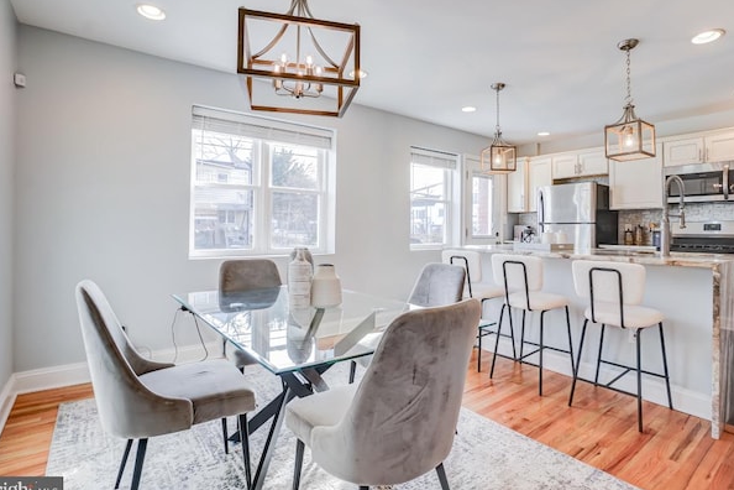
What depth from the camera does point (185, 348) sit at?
10.7 feet

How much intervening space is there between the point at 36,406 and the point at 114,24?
2523mm

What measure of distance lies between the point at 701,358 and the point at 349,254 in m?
2.92

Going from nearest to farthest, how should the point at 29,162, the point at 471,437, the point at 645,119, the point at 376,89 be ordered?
1. the point at 471,437
2. the point at 29,162
3. the point at 376,89
4. the point at 645,119

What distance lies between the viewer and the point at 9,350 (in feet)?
8.49

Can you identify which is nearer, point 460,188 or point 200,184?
point 200,184

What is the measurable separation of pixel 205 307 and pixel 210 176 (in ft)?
5.58

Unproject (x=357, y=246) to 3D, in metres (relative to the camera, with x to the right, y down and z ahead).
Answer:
(-0.10, 0.02, 4.23)

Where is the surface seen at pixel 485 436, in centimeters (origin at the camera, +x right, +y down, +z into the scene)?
(65, 105, 216)

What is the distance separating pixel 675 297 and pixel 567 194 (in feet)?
9.18

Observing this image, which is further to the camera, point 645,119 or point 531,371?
point 645,119

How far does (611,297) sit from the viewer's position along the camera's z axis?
7.68ft

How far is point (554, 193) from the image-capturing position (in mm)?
5212

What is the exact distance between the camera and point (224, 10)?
2438 mm

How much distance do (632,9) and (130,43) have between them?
3.39 metres

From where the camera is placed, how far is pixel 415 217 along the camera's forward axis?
195 inches

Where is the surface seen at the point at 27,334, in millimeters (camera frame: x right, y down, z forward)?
(-2309, 609, 2718)

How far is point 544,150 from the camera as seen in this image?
232 inches

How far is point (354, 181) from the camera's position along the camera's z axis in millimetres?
4171

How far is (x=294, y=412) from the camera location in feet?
4.63

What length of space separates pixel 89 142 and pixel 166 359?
5.64 ft

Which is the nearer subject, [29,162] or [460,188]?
[29,162]

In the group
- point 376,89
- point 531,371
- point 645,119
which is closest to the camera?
point 531,371
